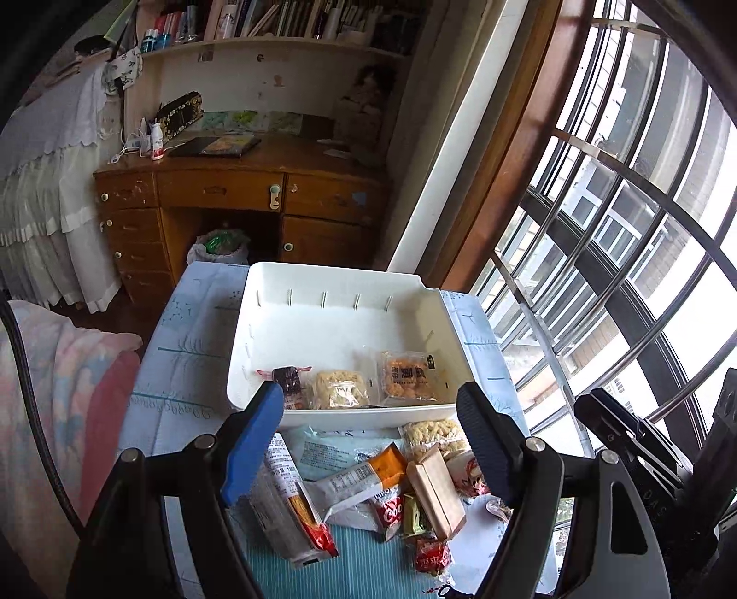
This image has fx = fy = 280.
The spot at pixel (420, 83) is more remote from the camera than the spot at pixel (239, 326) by 11.3 inches.
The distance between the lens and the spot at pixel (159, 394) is 12.4 inches.
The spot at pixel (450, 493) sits 11.4 inches from the camera.
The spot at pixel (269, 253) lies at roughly 52.8 inches from the camera.
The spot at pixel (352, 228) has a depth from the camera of 38.0 inches.
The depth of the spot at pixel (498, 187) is 23.4 inches.
